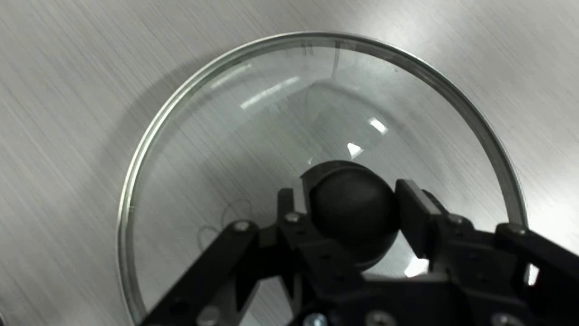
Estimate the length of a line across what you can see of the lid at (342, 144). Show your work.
True span ≈ 21.4 cm
Endpoints: (121, 200), (477, 110)
Apparent span = sqrt((477 - 121)^2 + (200 - 110)^2) = 367 px
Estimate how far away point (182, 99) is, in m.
0.207
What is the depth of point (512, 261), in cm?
11.4
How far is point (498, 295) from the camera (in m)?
0.082
